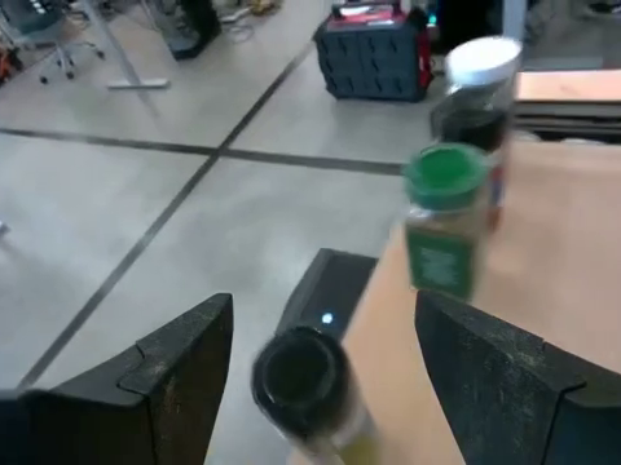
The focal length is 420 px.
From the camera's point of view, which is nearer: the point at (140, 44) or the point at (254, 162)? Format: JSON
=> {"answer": "point at (254, 162)"}
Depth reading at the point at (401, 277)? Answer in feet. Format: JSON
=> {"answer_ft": 1.0}
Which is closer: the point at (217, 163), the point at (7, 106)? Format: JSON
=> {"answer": "point at (217, 163)"}
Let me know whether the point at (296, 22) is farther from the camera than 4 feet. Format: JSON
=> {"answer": true}
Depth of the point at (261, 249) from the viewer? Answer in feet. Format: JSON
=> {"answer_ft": 5.3}
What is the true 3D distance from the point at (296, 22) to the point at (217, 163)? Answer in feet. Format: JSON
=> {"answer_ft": 5.3}
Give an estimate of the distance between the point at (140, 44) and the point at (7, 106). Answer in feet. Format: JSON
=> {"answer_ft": 4.4}
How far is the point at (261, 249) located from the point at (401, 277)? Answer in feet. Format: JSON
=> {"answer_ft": 4.4}
